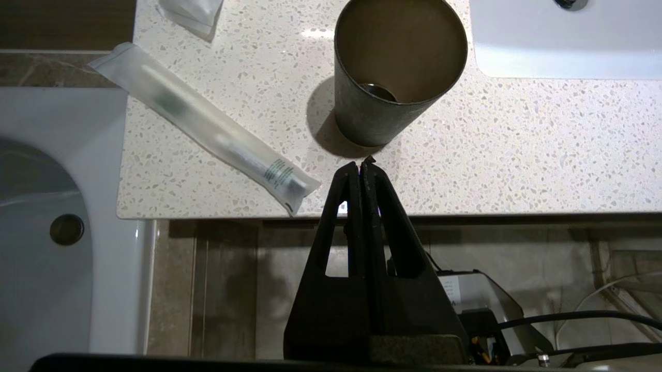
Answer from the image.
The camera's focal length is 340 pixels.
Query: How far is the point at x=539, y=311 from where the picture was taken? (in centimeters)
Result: 120.7 centimeters.
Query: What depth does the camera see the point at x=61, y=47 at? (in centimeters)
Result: 54.9 centimeters.
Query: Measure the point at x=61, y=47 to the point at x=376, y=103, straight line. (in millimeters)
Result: 621 millimeters.
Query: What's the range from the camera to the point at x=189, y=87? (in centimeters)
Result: 28.6 centimeters.
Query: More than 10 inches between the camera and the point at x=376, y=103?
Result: No.
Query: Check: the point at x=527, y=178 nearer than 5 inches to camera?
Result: No.
